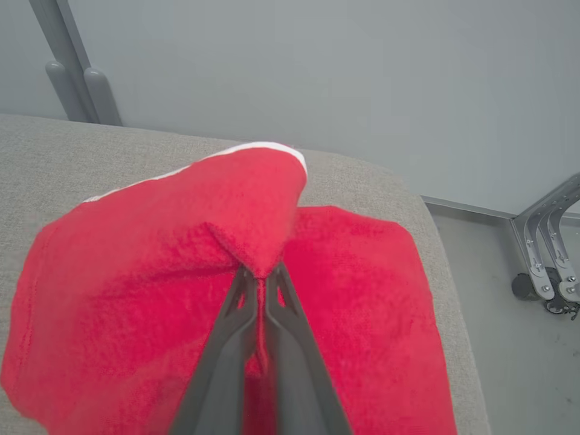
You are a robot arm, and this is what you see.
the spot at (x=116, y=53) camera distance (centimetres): 50.8
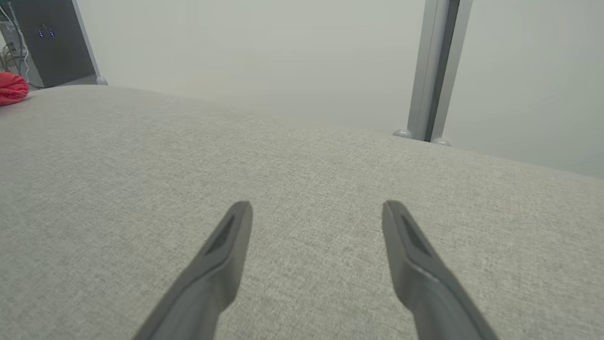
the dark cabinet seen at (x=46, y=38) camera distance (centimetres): 165.2
